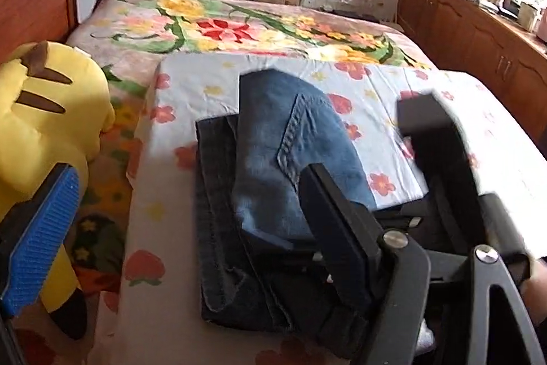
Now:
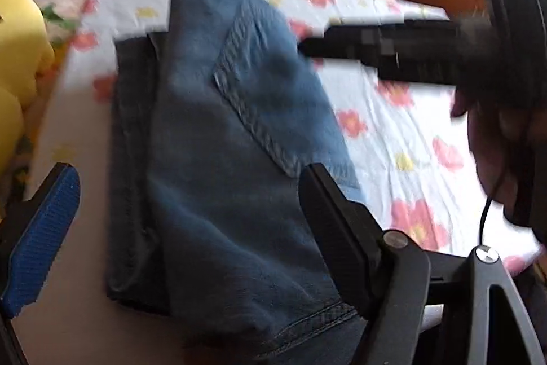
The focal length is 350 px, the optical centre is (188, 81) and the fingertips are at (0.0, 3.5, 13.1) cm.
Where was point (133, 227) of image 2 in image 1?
[219, 267]
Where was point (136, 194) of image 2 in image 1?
[220, 243]
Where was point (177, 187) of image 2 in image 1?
[253, 239]
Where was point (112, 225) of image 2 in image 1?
[202, 265]
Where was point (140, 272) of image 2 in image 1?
[232, 299]
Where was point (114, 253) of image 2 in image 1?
[207, 286]
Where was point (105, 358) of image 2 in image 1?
[199, 364]
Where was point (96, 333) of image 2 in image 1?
[195, 346]
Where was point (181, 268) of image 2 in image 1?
[262, 295]
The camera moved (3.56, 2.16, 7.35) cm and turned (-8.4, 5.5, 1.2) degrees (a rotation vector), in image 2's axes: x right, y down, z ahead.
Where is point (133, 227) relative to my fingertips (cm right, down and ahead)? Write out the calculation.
Same point in image 1: (219, 267)
Lens distortion: too large to triangulate
Depth ≈ 19.4 cm
Right of the camera ≈ -3.3 cm
Down from the camera ≈ 8.7 cm
From the fingertips = (right, down, depth) − fingertips = (-3.3, 8.7, 19.4) − (0.0, 3.5, 13.1) = (-3.3, 5.2, 6.3) cm
Between the fingers? no
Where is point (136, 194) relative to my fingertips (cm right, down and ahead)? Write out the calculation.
Same point in image 1: (220, 243)
Lens distortion: too large to triangulate
Depth ≈ 21.1 cm
Right of the camera ≈ -3.3 cm
Down from the camera ≈ 7.1 cm
From the fingertips = (right, down, depth) − fingertips = (-3.3, 7.1, 21.1) − (0.0, 3.5, 13.1) = (-3.3, 3.6, 8.0) cm
Between the fingers? no
